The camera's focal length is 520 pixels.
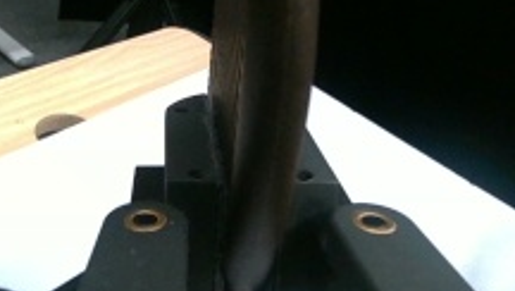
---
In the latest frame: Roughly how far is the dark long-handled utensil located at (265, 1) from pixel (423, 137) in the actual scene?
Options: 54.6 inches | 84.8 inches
54.6 inches
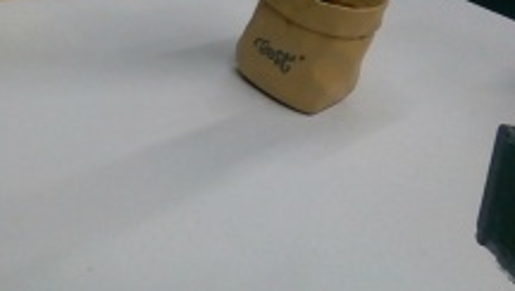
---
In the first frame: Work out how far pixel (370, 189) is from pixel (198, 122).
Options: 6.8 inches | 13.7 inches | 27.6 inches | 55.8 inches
13.7 inches
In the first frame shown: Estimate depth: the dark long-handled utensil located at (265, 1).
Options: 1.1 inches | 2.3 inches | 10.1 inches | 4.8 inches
2.3 inches
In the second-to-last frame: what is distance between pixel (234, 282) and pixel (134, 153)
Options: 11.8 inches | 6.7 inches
11.8 inches
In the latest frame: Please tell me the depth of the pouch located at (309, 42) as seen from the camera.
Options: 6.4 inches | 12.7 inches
12.7 inches
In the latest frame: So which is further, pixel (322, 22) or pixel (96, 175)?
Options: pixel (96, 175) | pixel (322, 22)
pixel (322, 22)
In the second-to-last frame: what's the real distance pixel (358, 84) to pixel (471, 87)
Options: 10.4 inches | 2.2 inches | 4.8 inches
10.4 inches
